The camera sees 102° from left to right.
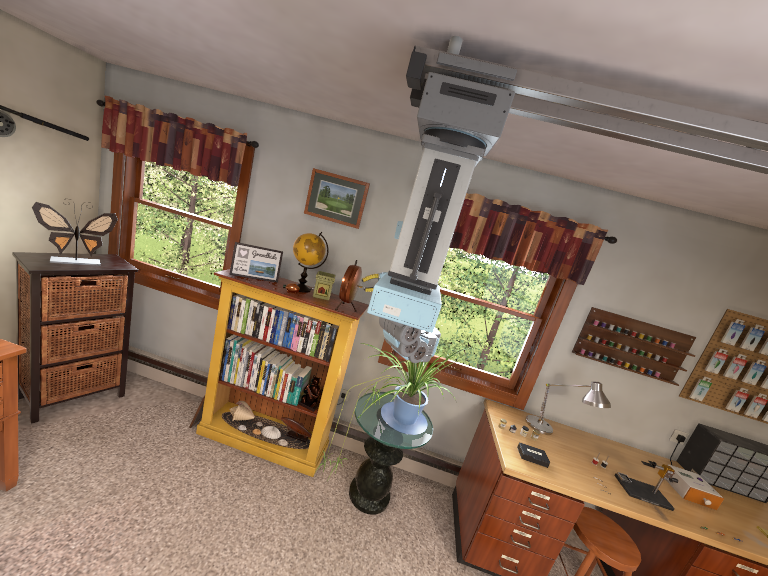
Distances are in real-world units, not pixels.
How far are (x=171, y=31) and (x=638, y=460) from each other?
10.868 feet

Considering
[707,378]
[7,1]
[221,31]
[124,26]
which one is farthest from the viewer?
[707,378]

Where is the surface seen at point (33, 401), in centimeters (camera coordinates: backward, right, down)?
(-188.2, -213.0, 69.0)

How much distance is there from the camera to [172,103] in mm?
2108

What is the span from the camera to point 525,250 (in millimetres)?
1825

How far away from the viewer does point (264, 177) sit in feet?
6.913

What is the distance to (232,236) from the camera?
2.208m

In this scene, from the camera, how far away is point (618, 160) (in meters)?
1.318

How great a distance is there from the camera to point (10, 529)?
4.611 feet

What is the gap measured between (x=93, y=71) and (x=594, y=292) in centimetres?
357.3

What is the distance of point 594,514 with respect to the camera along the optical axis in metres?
1.804

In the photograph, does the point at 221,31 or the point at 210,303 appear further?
the point at 210,303

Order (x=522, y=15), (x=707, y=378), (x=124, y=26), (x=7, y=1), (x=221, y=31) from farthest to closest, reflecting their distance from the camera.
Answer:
1. (x=707, y=378)
2. (x=7, y=1)
3. (x=124, y=26)
4. (x=221, y=31)
5. (x=522, y=15)

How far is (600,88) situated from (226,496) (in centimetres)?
246.8

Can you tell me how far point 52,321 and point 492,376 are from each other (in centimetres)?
277.1

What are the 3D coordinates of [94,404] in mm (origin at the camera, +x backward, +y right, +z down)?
(-2171, -2030, 817)

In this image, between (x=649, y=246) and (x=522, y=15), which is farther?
(x=649, y=246)

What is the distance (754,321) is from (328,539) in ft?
9.039

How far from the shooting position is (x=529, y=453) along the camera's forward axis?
164.2 centimetres

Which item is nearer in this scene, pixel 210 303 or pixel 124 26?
pixel 124 26

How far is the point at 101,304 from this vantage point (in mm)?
1996

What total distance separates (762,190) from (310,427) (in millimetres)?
2730

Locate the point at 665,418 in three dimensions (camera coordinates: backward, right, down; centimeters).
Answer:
(-200.2, 182.0, 84.4)
